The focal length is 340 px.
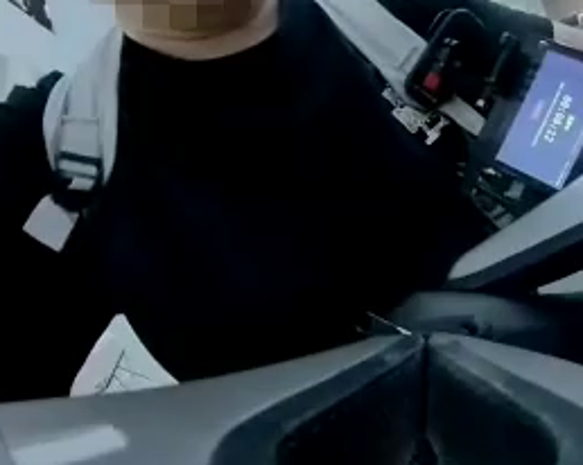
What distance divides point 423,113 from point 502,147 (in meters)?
0.069

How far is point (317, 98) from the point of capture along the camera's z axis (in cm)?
23.5

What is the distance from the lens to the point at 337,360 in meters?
0.096

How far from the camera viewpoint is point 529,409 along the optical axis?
0.057 meters

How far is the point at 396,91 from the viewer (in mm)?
238

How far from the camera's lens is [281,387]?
0.082 meters

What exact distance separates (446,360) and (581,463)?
52 millimetres

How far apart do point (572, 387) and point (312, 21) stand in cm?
28.2

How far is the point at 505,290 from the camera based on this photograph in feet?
0.386

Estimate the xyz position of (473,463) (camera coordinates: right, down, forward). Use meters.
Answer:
(0.043, 0.067, 0.079)

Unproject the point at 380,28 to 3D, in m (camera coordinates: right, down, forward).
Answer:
(0.063, -0.169, 0.245)

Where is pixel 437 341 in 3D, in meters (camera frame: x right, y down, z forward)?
(0.042, 0.035, 0.098)

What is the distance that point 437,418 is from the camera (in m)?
0.098

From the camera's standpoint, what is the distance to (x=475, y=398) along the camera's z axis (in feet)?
0.253

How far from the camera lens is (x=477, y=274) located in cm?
12.5
